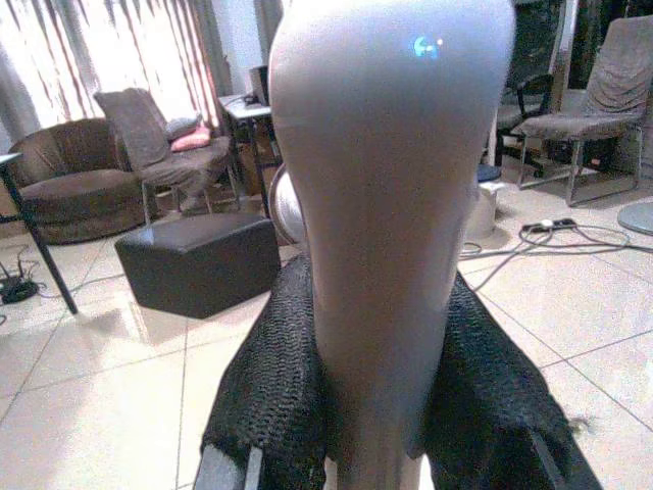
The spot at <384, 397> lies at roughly 6.2 centimeters from the camera.
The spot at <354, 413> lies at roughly 6.1 centimeters from the camera.
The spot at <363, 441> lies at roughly 6.6 centimeters from the camera.
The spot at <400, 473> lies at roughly 7.4 centimeters from the camera.
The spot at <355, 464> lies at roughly 7.0 centimeters from the camera.
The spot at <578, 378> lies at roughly 102.6 centimeters from the camera.
